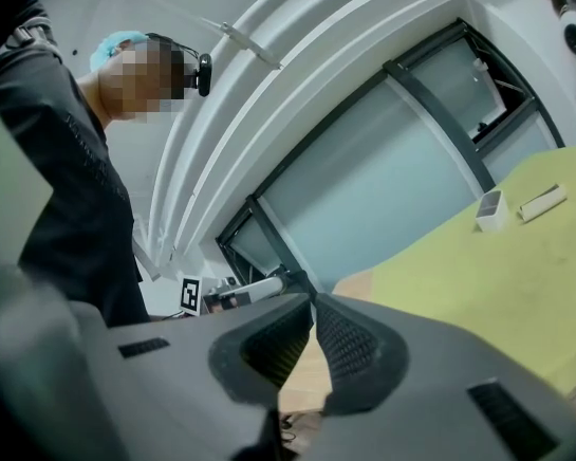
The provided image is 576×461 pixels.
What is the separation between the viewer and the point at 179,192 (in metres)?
1.221

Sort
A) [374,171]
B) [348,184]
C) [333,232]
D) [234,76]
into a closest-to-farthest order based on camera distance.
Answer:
[234,76] < [374,171] < [348,184] < [333,232]

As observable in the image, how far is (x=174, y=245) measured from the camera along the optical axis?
215.9 centimetres

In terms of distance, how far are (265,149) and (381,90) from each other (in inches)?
38.98

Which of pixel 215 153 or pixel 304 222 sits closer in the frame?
pixel 215 153

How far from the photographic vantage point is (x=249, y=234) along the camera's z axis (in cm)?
189.7

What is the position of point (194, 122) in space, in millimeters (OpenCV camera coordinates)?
(-573, -619, 768)

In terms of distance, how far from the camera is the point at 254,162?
1142mm

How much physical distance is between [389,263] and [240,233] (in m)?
1.671

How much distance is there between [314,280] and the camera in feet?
4.905

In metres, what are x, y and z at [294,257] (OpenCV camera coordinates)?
(0.058, 0.259, 1.525)

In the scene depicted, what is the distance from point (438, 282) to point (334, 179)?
1010 millimetres

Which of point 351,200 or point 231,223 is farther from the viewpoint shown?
point 231,223

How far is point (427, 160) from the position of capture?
0.777m

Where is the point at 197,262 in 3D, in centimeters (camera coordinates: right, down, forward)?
(-124.4, 45.1, 207.6)

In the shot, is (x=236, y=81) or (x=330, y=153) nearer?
(x=236, y=81)

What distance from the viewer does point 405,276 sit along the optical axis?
0.519 m

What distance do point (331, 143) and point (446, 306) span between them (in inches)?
48.43

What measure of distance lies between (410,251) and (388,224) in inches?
17.98

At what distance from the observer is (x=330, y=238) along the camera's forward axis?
1.325 meters

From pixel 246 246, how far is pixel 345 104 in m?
1.857

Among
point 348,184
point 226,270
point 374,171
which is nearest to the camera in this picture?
point 374,171

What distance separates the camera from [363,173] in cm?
105.0
